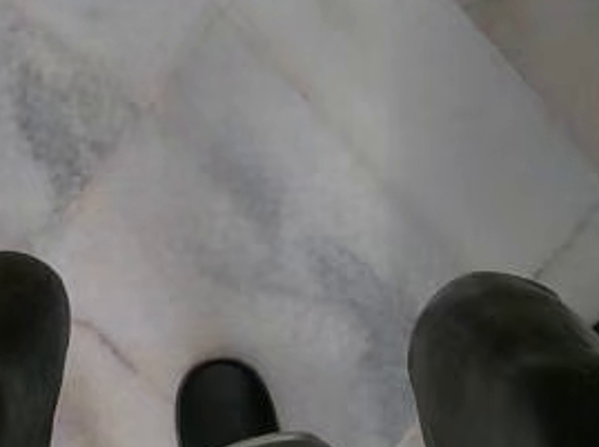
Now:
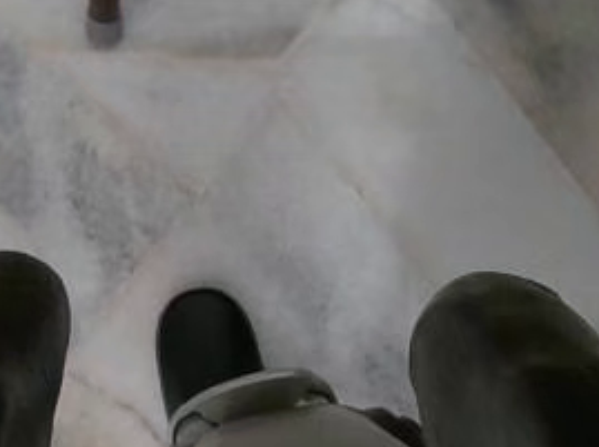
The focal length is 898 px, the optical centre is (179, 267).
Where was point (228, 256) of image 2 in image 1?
[177, 168]
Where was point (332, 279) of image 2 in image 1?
[283, 185]
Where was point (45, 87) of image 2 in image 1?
out of view
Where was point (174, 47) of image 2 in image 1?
out of view
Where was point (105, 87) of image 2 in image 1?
[46, 8]
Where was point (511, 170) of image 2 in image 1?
[453, 67]
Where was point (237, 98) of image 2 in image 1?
[177, 12]
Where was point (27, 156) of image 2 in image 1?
out of view
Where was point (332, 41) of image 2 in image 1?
out of view
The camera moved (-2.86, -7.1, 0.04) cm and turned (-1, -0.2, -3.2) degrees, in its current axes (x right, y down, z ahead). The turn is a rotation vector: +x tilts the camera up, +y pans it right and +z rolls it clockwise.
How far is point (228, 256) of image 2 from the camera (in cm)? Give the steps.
Same point in image 1: (177, 168)
Lens distortion: small
With the camera's turn undone = (177, 168) rotated by (1, 0.2, 3.2) degrees = (186, 152)
Parallax in y = 152 - 256 = -104 px
Pixels from centre = 152 - 267 = -115 px
Depth = (focal length * move down - pixels from centre * move ahead) / parallax = (898 * (-7.1) - (-115) * 0.04) / (-104) = (-6375.8 - (-4.6)) / (-104) = -6371.2 / (-104) = 61.3 cm
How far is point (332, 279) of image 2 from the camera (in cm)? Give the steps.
Same point in image 1: (283, 185)
Lens distortion: small
With the camera's turn undone = (283, 185) rotated by (1, 0.2, 3.2) degrees = (291, 175)
Parallax in y = 175 - 279 = -104 px
Pixels from centre = 175 - 267 = -92 px
Depth = (focal length * move down - pixels from centre * move ahead) / parallax = (898 * (-7.1) - (-92) * 0.04) / (-104) = (-6375.8 - (-3.68)) / (-104) = -6372.12 / (-104) = 61.3 cm
